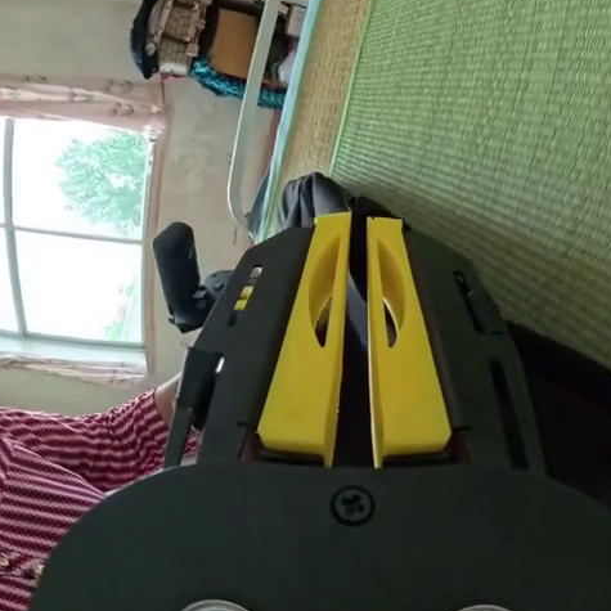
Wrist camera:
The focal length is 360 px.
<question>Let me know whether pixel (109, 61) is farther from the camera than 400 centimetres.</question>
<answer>nope</answer>
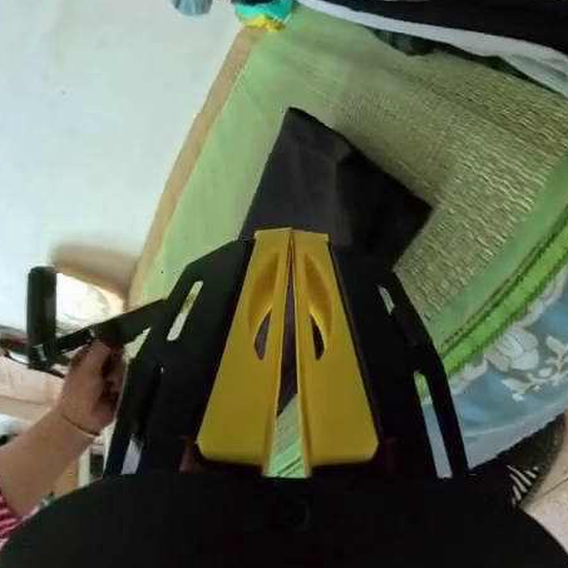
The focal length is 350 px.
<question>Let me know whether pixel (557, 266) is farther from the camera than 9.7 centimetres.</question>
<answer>yep</answer>
